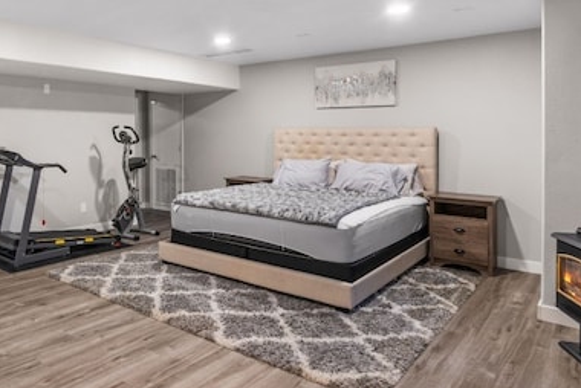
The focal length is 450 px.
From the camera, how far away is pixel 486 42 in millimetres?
4917

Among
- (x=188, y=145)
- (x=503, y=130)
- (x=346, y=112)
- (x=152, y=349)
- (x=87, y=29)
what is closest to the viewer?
(x=152, y=349)

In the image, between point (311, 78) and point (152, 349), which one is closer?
point (152, 349)

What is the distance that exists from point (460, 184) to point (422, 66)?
1387mm

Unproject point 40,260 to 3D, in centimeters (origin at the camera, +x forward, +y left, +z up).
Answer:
(449, 260, -69)

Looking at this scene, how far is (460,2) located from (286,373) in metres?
3.08

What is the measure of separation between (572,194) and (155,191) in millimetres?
6288

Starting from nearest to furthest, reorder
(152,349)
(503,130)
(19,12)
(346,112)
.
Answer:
1. (152,349)
2. (19,12)
3. (503,130)
4. (346,112)

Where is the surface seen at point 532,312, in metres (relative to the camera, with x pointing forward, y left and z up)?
(3.81, -1.79, -0.87)

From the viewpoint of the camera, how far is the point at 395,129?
5.47 metres

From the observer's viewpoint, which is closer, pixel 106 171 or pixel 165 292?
pixel 165 292

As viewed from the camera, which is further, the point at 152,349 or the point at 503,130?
the point at 503,130

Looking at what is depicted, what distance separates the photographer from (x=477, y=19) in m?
4.25

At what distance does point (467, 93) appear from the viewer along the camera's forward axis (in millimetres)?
5082

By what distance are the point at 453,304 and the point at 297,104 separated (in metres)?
3.34

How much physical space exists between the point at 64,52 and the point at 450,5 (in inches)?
144

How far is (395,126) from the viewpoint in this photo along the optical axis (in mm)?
5527

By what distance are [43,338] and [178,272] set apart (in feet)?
5.10

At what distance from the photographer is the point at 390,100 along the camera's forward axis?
5.50 metres

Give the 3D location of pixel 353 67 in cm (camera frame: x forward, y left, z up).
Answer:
(571, -78, 160)

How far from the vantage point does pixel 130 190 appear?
5749mm

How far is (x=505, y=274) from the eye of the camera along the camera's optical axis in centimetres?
482

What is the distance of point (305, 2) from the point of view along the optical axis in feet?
11.7
